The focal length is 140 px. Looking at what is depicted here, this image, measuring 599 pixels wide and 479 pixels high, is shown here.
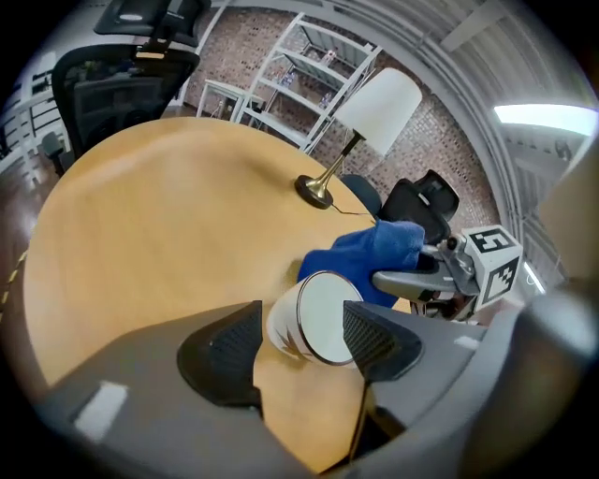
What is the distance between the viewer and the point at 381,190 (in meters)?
2.029

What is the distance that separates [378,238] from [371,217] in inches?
21.81

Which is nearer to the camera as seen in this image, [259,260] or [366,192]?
[259,260]

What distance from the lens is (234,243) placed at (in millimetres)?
192

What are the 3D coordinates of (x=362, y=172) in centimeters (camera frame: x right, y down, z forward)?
(94.2, -96.0, 196.6)

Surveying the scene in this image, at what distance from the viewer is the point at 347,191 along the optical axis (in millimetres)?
674

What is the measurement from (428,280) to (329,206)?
0.316 m

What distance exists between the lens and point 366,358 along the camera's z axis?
60 mm

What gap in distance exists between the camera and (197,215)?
18.2 cm

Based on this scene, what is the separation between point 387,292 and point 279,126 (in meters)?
1.831

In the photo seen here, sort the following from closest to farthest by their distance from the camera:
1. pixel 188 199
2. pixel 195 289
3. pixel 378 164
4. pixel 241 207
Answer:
pixel 195 289, pixel 188 199, pixel 241 207, pixel 378 164

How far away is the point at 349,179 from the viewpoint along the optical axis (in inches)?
43.03

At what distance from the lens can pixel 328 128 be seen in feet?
5.675

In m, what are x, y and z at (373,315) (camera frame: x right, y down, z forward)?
(0.038, 0.042, 0.062)

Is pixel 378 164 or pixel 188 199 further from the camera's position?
pixel 378 164

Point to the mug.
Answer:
(321, 316)

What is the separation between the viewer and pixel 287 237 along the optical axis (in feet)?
0.850

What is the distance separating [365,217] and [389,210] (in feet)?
1.694
